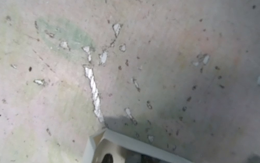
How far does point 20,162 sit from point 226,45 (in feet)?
0.468

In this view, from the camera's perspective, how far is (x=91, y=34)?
0.091 meters

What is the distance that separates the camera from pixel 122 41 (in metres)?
0.091

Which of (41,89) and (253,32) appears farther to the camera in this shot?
(41,89)

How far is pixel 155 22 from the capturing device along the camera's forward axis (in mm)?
86

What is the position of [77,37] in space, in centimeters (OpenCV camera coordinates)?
(-2.9, -2.2, 9.2)

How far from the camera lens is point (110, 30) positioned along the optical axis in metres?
0.089

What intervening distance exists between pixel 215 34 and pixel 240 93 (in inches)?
1.24

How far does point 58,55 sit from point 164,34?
5.9 centimetres

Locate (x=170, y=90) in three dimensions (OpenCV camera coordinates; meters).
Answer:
(0.021, 0.004, 0.096)

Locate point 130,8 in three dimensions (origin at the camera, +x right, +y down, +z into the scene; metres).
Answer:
(0.000, -0.035, 0.085)

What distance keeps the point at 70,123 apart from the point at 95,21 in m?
0.059

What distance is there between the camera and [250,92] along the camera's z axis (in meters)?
0.092

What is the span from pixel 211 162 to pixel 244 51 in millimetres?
60

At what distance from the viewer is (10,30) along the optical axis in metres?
0.095

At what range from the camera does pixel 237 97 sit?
0.093m

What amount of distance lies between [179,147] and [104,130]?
0.145ft

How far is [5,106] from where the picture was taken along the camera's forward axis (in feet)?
0.362

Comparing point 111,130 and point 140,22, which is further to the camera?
point 111,130

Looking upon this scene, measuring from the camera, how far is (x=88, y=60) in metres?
0.096
